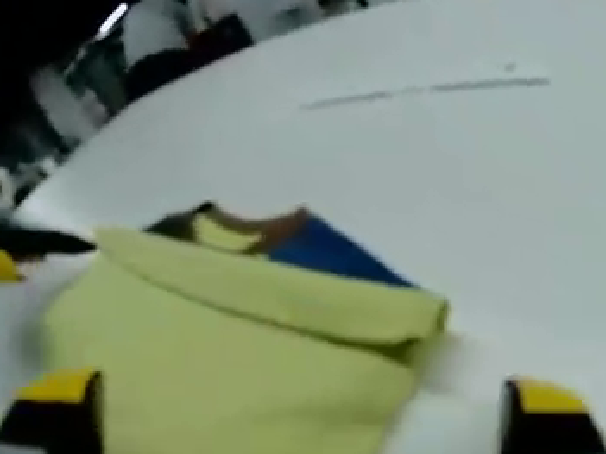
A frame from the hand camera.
How much distance separates the camera from the spot at pixel (256, 142)? Roughly is fine. Don't use digits. Four hundred twenty-two millimetres
Camera distance of the spot at pixel (444, 213)? Roughly is fine. Don't use digits. Two hundred four millimetres
Which is the far one, the spot at pixel (54, 71) or the spot at pixel (486, 278)? The spot at pixel (54, 71)
Estimate how far the spot at pixel (486, 278) lies from the spot at pixel (54, 71) in the physical scene. Roughly is fine. Don't use digits. Six thousand two hundred sixty-four millimetres
How much further away from here is the spot at pixel (529, 16) than the spot at pixel (401, 164)? Roughly is fine. Don't use digits. One hundred twenty-four millimetres
